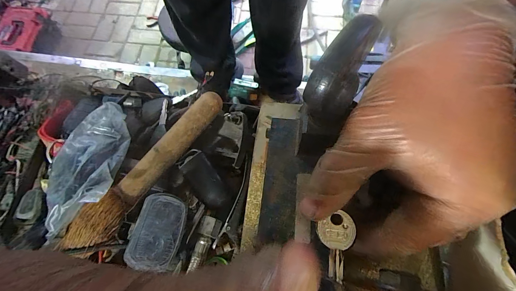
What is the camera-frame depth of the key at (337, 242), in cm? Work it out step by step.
Edge pixels: (324, 219), (341, 284)
True size across the line of sight ≈ 3.8 cm
Size in pixels = √((341 - 324)² + (284 - 219)²) = 67 px
Focal length ≈ 250 px
Depth = focal length · true size / size in pixels = 250 · 3.8 / 67 = 14.2 cm
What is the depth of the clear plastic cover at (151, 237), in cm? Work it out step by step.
Edge pixels: (172, 195), (139, 270)
True size across the line of sight ≈ 6.8 cm
Size in pixels = √((172 - 139)² + (270 - 195)²) = 82 px
Depth = focal length · true size / size in pixels = 250 · 6.8 / 82 = 20.7 cm
